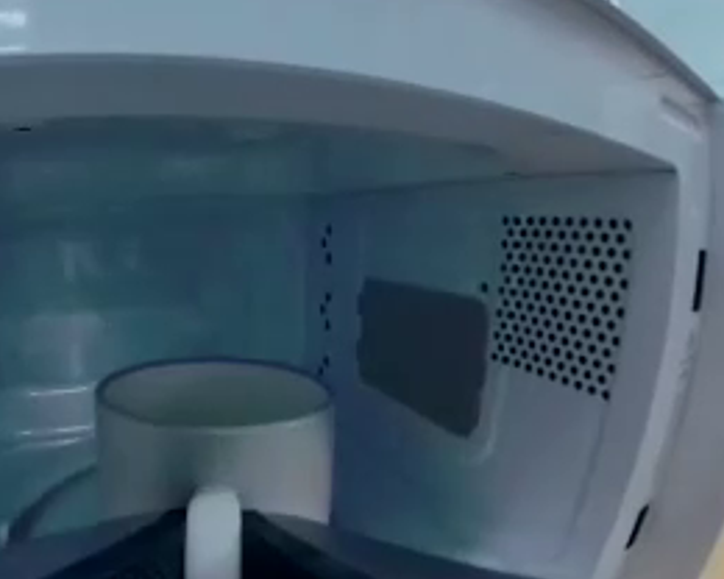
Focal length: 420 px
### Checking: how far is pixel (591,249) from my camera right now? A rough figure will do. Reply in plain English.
The camera is 16 centimeters from pixel (591,249).

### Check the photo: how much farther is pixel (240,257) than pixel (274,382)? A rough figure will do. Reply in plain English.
Roughly 17 centimeters.

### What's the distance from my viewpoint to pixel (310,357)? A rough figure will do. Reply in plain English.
Roughly 34 centimeters.

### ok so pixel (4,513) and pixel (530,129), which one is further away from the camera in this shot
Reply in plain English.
That would be pixel (4,513).

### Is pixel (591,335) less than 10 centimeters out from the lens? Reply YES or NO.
NO

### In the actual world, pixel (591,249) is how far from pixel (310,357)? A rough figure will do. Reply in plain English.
I'd say 23 centimeters.

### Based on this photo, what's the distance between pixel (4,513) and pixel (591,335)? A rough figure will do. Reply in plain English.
My estimate is 29 centimeters.

